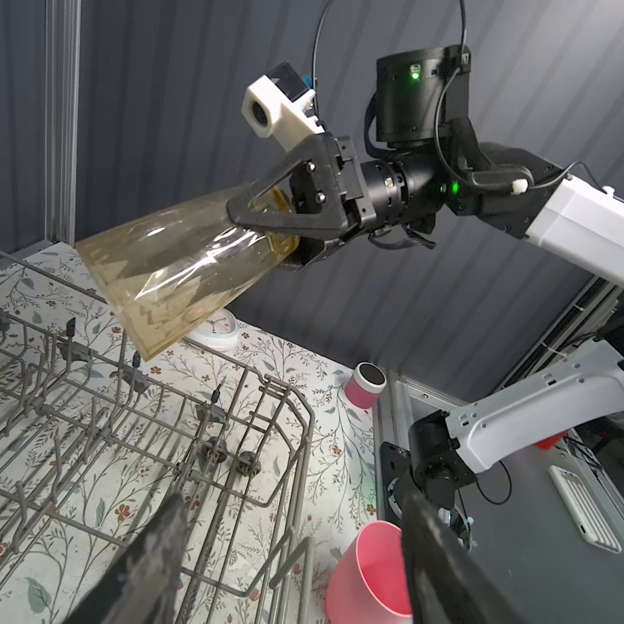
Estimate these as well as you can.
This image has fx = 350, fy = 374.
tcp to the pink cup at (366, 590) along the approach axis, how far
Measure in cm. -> Roughly 12.0 cm ahead of the tips.
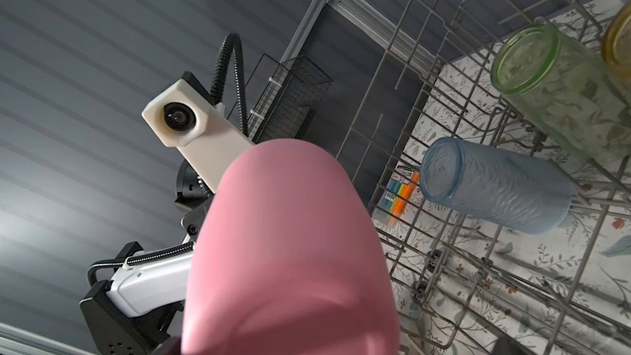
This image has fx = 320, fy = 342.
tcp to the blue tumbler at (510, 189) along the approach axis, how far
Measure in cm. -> Roughly 21.3 cm ahead of the tips.
